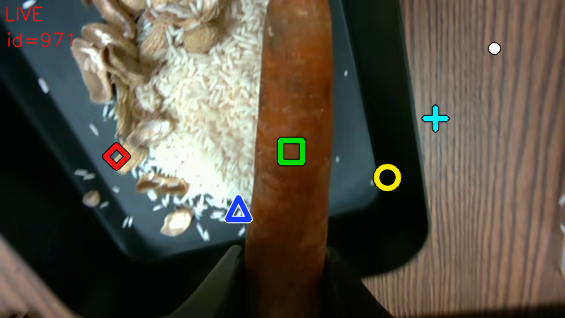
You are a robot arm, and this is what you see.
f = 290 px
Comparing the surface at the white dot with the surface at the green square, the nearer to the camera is the surface at the green square.
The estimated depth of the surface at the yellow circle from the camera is 15.4cm.
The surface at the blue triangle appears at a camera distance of 16.6cm.
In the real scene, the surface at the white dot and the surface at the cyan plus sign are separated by 3.9cm, point to point.
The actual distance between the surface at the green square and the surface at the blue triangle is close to 10.3cm.
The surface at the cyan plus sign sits 14.5cm from the camera.
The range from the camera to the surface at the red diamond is 15.5cm.
